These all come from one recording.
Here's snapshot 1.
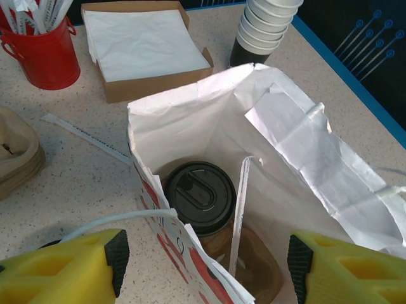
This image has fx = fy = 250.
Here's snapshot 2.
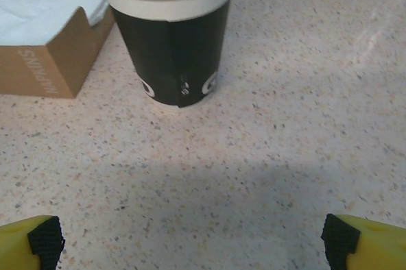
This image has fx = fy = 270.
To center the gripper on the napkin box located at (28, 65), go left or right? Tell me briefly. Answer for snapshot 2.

Horizontally, the napkin box located at (28, 65) is offset from the gripper to the left.

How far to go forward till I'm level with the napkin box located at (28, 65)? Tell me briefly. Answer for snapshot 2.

The approach depth from the fingertips to the napkin box located at (28, 65) is about 14.7cm.

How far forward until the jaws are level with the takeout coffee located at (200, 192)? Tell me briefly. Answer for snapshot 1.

The axial distance from the jaws to the takeout coffee located at (200, 192) is 16.4cm.

